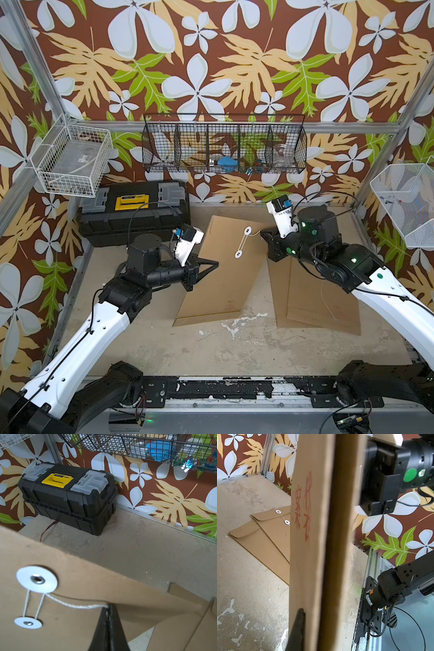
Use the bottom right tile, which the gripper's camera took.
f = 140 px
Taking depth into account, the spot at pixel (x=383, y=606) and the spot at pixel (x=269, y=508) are 56.1 centimetres apart.
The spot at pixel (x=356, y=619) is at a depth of 48.8 centimetres.
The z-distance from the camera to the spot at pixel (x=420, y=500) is 62.5 centimetres.
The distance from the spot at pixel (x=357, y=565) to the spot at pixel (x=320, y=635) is 60.8 centimetres.
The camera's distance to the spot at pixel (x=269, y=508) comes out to 60.6 centimetres.
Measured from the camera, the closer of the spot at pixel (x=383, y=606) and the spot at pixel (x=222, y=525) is the spot at pixel (x=222, y=525).
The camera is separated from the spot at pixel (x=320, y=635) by 7.1 centimetres.
